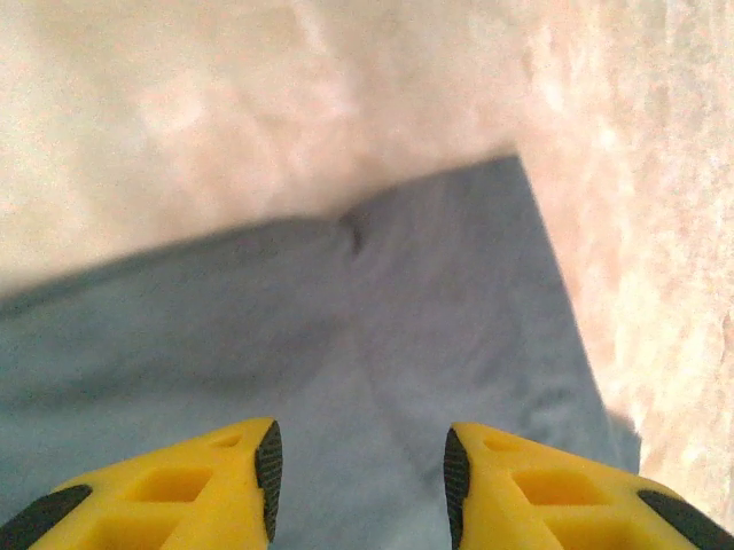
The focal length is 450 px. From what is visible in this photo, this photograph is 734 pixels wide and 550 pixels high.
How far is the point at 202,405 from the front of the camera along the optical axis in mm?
131

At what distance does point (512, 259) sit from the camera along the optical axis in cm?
18.3

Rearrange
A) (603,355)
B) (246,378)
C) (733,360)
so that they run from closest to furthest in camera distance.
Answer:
(246,378), (603,355), (733,360)

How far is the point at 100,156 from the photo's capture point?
11.1cm

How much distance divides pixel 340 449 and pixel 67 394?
0.085m

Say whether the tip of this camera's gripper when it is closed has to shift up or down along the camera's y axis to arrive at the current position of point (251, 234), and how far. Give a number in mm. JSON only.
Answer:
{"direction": "up", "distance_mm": 47}

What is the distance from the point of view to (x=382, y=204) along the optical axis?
0.494ft

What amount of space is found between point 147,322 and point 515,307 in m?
0.139

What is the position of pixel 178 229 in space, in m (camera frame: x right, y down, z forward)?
(-0.049, -0.013, 0.122)

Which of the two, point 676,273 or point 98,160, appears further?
point 676,273

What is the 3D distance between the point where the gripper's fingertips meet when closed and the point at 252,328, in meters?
0.056

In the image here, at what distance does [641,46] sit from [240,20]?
0.606ft

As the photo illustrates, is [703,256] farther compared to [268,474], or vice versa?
[703,256]

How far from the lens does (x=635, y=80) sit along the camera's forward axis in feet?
0.673

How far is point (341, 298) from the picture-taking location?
0.486 ft

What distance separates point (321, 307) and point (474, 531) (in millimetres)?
84

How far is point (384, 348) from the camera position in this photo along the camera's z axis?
159 millimetres

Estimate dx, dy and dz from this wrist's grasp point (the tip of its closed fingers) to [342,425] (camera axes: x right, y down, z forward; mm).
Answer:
(-7, 16, 62)

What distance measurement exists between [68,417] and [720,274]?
33.4 centimetres

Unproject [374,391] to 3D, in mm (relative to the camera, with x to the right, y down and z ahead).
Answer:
(5, 40, 160)

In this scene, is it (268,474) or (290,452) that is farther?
(290,452)

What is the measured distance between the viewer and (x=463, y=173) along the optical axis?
0.542 feet

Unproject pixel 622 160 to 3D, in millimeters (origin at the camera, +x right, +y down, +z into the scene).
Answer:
(123, -55, 209)

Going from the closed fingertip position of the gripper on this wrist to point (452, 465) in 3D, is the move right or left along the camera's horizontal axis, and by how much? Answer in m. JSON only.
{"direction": "right", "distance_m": 0.017}

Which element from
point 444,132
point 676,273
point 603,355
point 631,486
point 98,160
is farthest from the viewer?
point 676,273

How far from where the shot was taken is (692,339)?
0.868 feet

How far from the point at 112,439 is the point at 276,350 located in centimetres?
5.0
